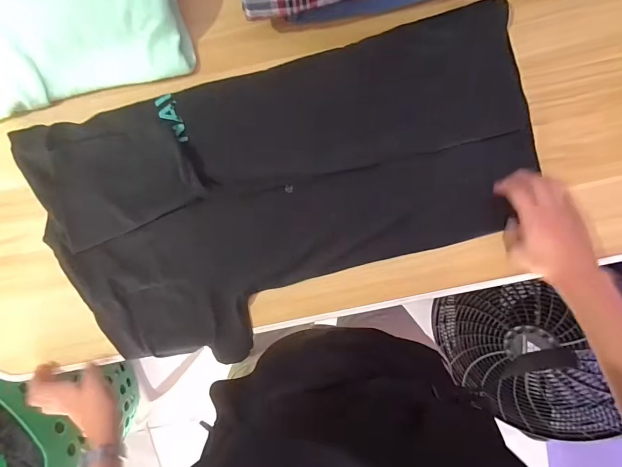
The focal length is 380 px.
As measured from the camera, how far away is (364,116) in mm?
455

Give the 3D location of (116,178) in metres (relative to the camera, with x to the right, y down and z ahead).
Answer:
(-0.228, -0.064, 0.430)

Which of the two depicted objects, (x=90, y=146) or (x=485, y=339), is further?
(x=485, y=339)

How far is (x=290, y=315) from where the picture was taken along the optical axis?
52.5 cm

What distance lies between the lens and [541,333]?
877mm

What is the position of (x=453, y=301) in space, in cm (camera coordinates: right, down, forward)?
(37.8, 18.5, 102.2)

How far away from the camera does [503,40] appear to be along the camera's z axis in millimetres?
458

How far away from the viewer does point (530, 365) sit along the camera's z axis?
36.29 inches

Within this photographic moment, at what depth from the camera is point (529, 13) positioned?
0.463m

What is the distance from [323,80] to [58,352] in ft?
1.577

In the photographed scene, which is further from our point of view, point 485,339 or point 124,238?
point 485,339

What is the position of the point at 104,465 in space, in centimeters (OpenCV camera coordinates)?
(-22.2, 24.9, 37.7)

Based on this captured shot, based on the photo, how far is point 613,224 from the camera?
0.495m

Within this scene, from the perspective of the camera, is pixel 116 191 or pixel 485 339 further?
pixel 485 339

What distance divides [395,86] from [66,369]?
0.535 metres

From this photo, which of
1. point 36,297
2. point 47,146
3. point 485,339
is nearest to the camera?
point 47,146

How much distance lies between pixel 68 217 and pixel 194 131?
181 millimetres

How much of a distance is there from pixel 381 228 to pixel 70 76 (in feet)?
1.286

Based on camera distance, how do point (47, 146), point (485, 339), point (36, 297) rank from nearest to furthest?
point (47, 146) → point (36, 297) → point (485, 339)

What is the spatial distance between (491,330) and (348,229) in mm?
675

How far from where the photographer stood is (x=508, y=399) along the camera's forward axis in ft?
3.147

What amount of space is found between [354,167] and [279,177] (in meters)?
0.091

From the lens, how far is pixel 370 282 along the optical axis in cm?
52.1
